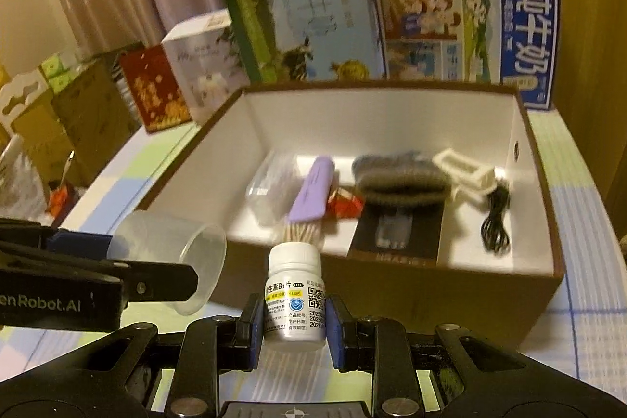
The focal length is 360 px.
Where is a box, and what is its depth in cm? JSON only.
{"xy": [451, 23], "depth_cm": 43.2}
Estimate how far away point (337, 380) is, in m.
0.281
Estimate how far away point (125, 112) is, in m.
1.386
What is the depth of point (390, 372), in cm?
6.9
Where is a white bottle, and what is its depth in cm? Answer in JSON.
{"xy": [293, 286], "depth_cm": 13.8}
